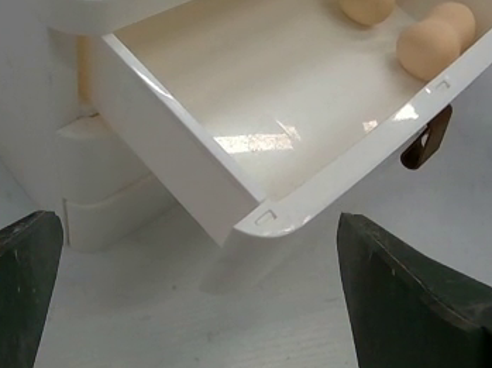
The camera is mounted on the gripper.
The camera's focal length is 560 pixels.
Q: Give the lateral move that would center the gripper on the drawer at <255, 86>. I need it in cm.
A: 2.7 centimetres right
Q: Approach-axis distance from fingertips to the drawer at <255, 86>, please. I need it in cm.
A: 16.1 centimetres
